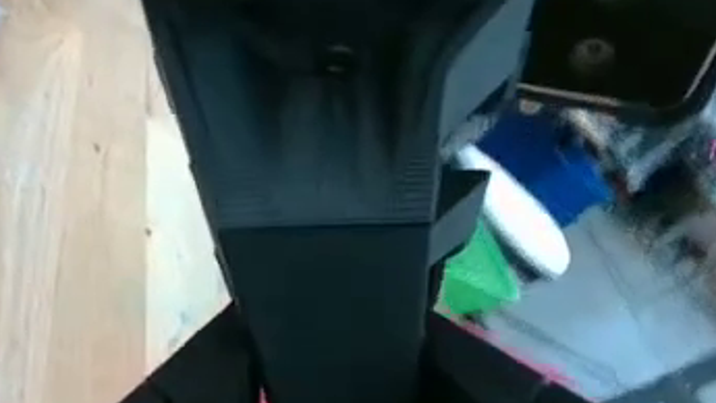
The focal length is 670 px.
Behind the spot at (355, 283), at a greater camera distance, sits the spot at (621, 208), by 616.4 cm.
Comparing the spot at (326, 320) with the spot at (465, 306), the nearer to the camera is the spot at (326, 320).
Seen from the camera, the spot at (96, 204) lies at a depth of 32.0 cm.
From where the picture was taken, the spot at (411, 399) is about 8.2 cm away.
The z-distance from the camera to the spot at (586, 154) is 334.8 cm.
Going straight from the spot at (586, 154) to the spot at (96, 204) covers 325.6 cm.
